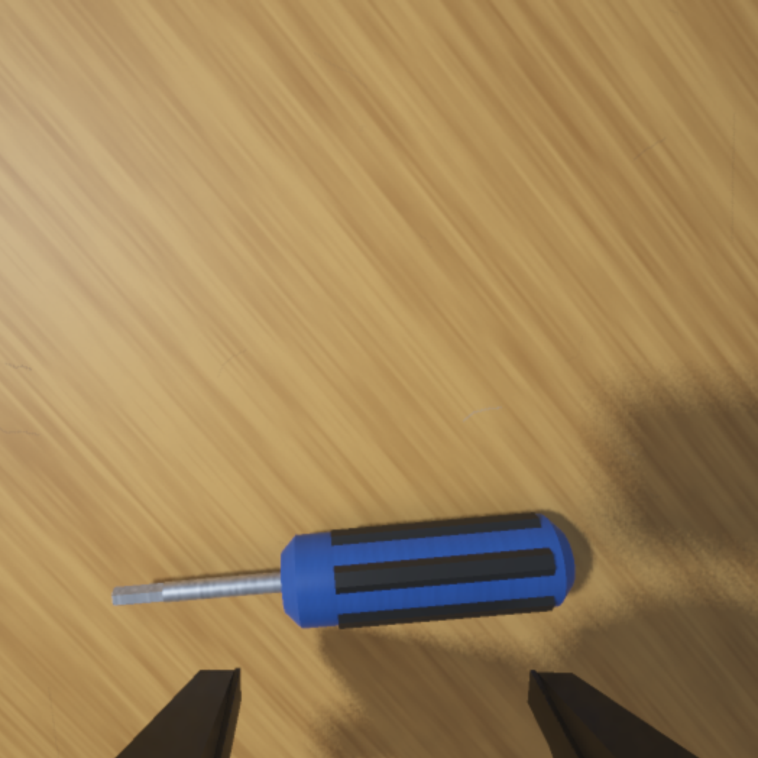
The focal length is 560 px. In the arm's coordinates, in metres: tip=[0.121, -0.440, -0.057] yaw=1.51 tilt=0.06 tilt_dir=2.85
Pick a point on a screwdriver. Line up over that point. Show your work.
Screwdriver: pixel (401, 573)
Going straight down, the gripper lands at: (372, 620)
Offset right in the image ≈ 0.004 m
Offset up in the image ≈ 0.014 m
Image right, in the arm's axes = (cos(yaw), sin(yaw)) = (cos(1.51), sin(1.51)) = (0.061, 0.998)
Image up, in the arm's axes = (-sin(yaw), cos(yaw)) = (-0.998, 0.061)
Move = offset right × image right + offset up × image up = 0.004 × (0.061, 0.998) + 0.014 × (-0.998, 0.061) = (-0.014, 0.005) m
Goal = tip + move = (0.121, -0.440) + (-0.014, 0.005) = (0.107, -0.435) m
Distance to move = √((-0.014)² + 0.005²) = 0.015 m
Lined up before the move (within 0.02 m)? 0.015 < 0.02, so yes
